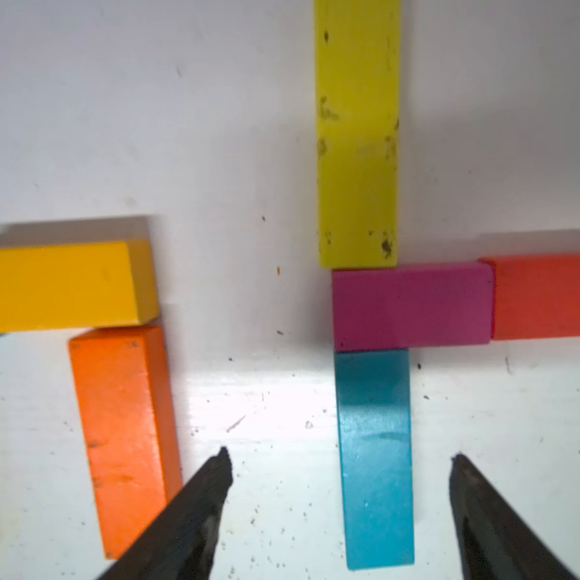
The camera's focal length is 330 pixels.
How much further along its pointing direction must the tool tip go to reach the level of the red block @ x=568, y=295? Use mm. 46
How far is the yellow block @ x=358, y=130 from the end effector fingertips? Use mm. 103
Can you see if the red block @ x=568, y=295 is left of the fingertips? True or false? False.
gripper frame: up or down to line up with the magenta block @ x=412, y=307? up
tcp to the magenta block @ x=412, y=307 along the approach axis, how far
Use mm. 44
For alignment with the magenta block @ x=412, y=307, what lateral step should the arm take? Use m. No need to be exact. right 0.03
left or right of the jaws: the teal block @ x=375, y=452 right
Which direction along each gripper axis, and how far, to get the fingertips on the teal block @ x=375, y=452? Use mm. right 17, then down 25, then forward 27
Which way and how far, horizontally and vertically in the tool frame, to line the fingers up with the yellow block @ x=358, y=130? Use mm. right 9, then up 83
